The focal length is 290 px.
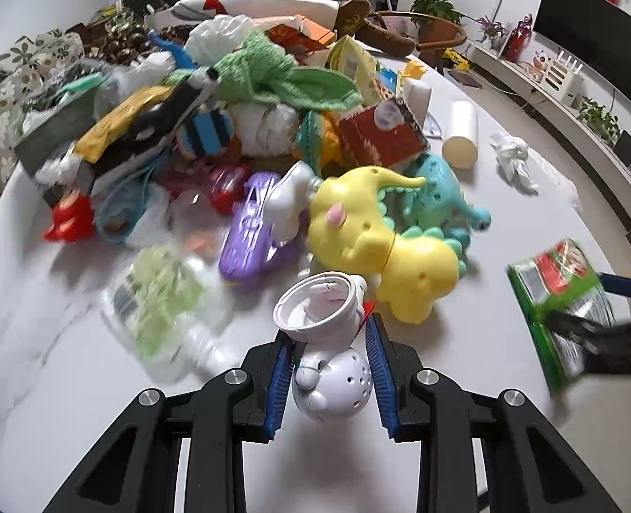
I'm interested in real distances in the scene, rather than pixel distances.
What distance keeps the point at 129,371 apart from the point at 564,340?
313mm

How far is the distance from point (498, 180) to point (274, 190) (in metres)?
0.251

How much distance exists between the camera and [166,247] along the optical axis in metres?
0.204

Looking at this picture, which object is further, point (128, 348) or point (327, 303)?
point (128, 348)

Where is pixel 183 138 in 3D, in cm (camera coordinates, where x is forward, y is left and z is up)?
(19.0, 10.1, 8.8)

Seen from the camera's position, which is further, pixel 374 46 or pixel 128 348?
pixel 374 46

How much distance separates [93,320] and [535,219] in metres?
0.417

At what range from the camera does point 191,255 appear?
202 mm

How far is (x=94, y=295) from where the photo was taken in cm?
18.0

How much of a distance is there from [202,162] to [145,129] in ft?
0.183

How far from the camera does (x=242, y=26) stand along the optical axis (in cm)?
21.4

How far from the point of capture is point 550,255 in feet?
0.657

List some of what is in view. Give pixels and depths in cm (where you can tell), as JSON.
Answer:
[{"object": "purple toy", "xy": [251, 235], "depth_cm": 19.0}, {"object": "white plastic toy", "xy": [327, 325]}, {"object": "yellow dinosaur", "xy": [378, 240], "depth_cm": 15.6}, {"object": "clear plastic bag", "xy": [161, 292]}, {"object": "paper roll", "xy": [461, 134], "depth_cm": 24.5}, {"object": "white table", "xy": [72, 372]}]

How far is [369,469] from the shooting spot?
13.2 centimetres

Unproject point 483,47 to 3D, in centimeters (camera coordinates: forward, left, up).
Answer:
(208.6, -172.9, 222.0)

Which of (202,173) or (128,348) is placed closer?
(128,348)

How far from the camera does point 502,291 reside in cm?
19.5

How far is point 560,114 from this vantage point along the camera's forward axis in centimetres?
159.7
